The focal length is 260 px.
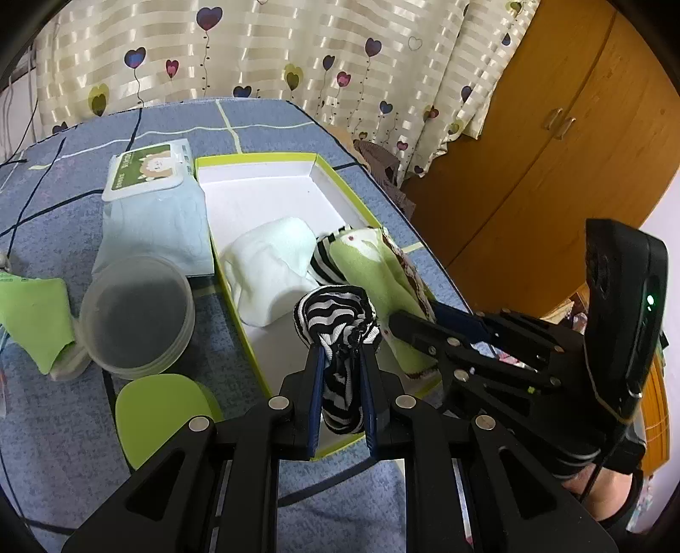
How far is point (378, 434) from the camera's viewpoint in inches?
2.69

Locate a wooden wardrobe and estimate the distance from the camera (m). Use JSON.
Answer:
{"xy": [531, 149], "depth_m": 0.593}

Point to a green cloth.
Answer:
(34,315)

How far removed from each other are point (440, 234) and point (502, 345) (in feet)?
3.11

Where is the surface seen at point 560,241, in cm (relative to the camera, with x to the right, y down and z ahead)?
(72.3, -14.2, 61.1)

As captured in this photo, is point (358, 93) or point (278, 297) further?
point (358, 93)

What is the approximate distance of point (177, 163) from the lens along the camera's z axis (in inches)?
6.17

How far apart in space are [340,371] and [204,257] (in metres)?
0.12

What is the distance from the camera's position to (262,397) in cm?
15.5

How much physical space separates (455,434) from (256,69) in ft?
2.32

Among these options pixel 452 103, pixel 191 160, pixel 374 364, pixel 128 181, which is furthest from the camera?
pixel 452 103

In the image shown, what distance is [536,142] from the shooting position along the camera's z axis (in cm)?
56.8

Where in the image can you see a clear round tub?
(136,315)

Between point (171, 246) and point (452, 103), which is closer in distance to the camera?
point (171, 246)

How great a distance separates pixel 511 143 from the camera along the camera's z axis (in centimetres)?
64.6

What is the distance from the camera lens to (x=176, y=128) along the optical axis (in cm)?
30.5

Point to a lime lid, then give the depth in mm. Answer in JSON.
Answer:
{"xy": [162, 413], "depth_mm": 82}

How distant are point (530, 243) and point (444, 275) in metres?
0.70

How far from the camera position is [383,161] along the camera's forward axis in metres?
0.85

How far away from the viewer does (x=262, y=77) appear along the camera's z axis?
46.6cm

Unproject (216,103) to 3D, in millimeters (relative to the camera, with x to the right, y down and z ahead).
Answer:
(-247, -371, 396)

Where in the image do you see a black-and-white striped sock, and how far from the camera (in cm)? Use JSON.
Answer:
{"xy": [338, 323], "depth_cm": 12.1}
